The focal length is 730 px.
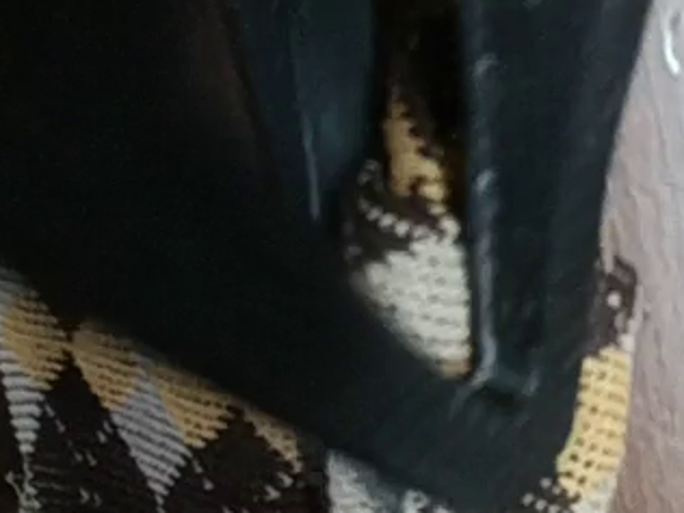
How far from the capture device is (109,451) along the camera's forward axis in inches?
4.11

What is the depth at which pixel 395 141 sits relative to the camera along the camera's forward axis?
61 millimetres

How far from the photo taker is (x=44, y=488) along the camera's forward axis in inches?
4.23

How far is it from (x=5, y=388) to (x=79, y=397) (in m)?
0.015

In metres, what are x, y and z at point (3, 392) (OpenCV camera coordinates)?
(-0.055, 0.021, 0.109)

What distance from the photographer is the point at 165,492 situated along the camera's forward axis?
102 millimetres

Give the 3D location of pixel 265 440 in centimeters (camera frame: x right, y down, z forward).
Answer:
(-1.1, 2.5, 9.6)

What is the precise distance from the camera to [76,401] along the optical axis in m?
0.105

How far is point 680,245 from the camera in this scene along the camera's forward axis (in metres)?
0.087

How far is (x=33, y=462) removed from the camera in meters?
0.108

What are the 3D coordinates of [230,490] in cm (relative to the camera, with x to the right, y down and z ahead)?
(-1.6, 3.2, 9.8)

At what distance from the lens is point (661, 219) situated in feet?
0.289

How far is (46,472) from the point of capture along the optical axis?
0.107 m
